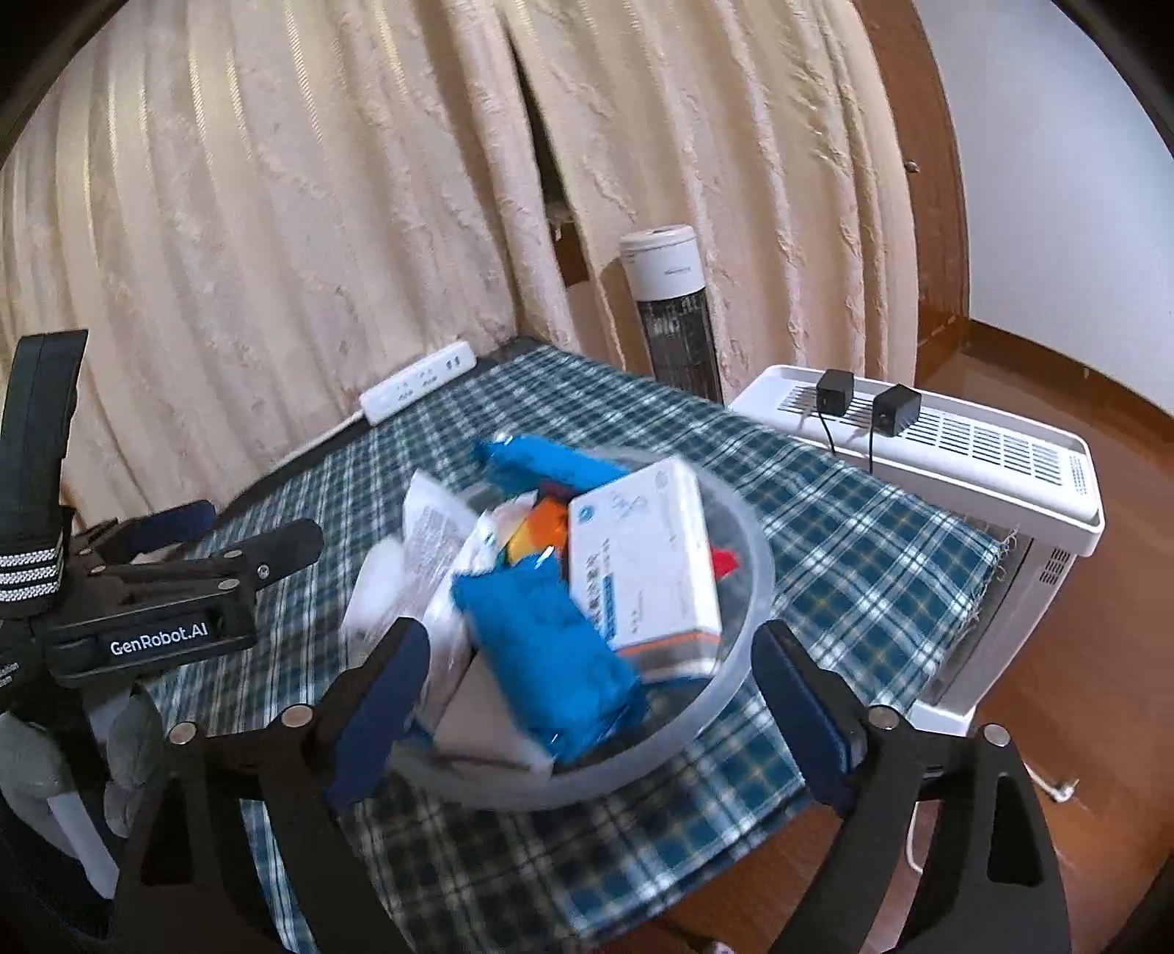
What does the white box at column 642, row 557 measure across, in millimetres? 67mm
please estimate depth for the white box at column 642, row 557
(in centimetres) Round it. 19cm
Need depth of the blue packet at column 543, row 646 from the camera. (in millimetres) 163mm
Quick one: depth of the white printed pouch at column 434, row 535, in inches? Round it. 9in
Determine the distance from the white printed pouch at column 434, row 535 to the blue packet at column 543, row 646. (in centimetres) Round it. 9cm
